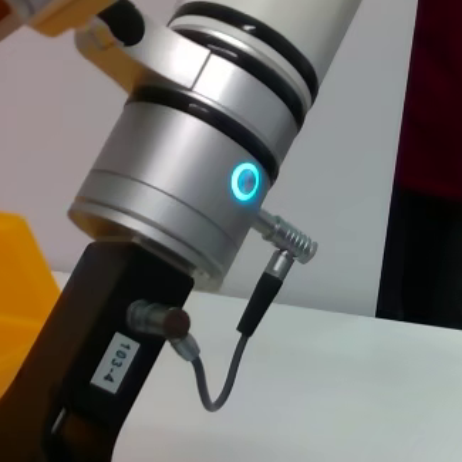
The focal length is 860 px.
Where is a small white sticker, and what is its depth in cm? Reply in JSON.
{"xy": [115, 363], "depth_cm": 27.9}
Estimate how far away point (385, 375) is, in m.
0.67
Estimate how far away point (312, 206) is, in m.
0.84
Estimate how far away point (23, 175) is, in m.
0.85
